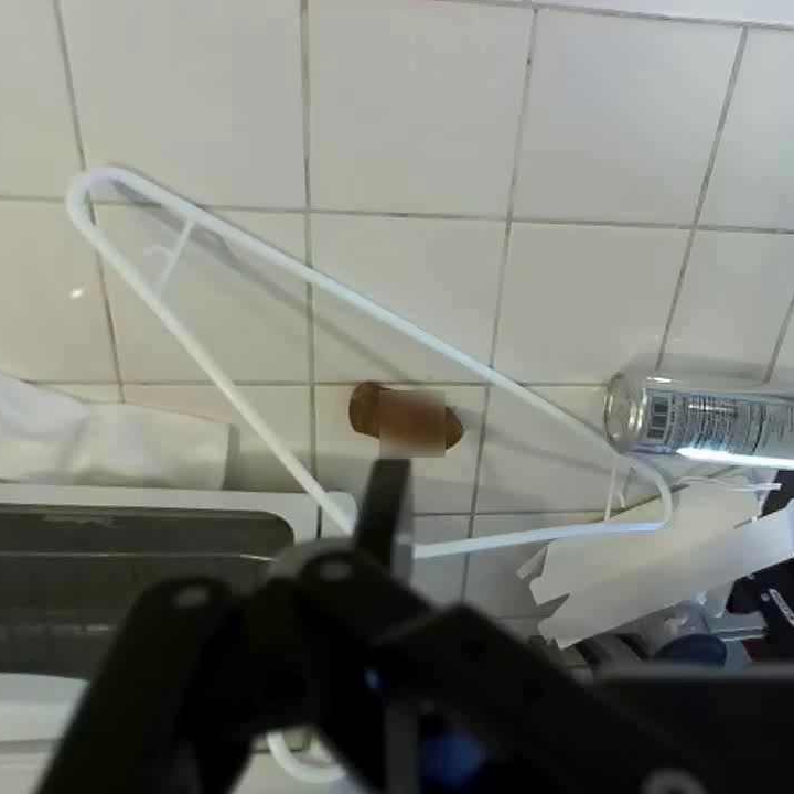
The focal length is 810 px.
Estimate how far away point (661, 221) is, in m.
0.477
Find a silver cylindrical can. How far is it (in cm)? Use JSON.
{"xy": [770, 426], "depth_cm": 52.2}
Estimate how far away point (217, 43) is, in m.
0.390
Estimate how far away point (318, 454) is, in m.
0.536
